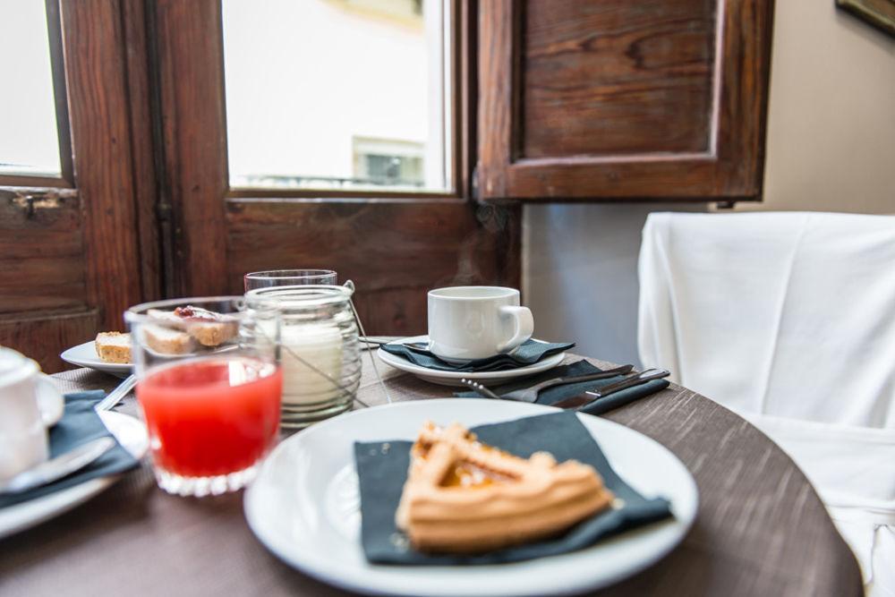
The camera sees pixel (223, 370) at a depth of forty-three centimetres.
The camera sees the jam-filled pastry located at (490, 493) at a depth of thirty-three centimetres.
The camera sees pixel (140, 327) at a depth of forty-one centimetres.
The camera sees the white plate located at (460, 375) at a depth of fifty-eight centimetres.
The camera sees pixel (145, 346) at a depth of forty-one centimetres.
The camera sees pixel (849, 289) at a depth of eighty-three centimetres.
